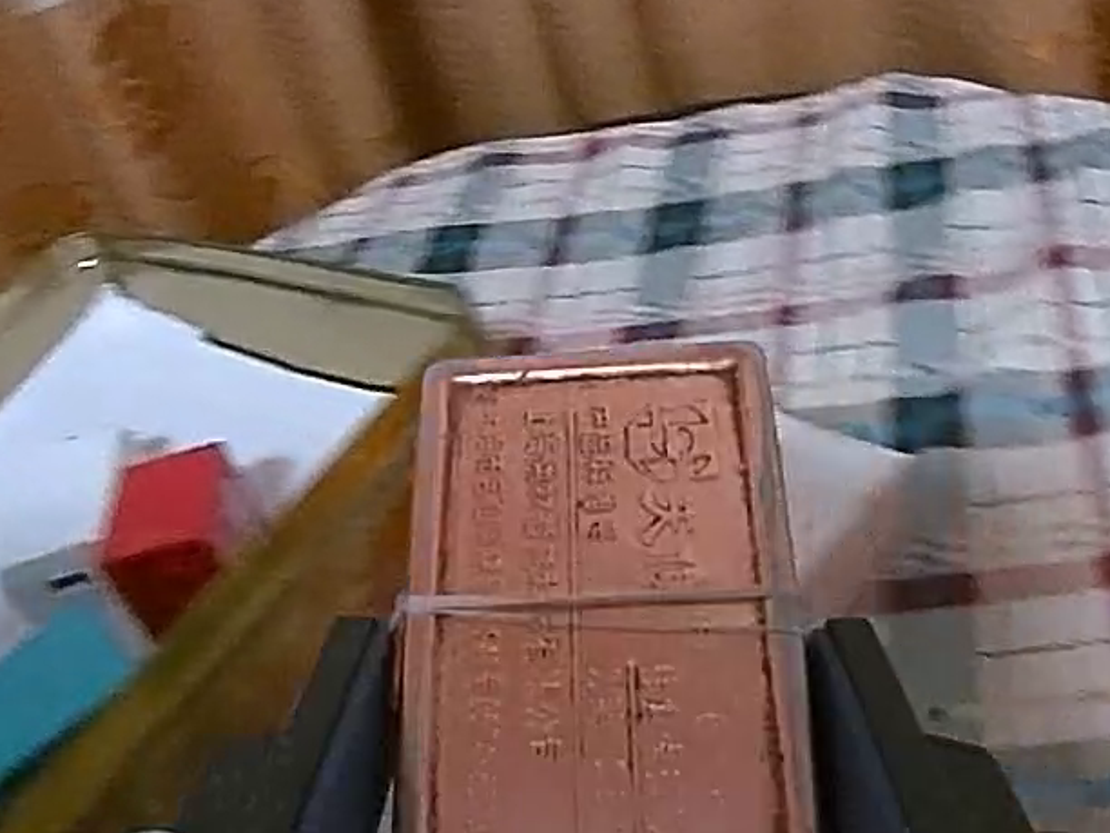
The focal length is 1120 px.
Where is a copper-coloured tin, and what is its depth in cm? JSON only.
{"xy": [604, 734], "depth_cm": 10.5}
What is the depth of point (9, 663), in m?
0.226
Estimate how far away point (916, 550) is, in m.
0.240
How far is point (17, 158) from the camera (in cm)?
63.7
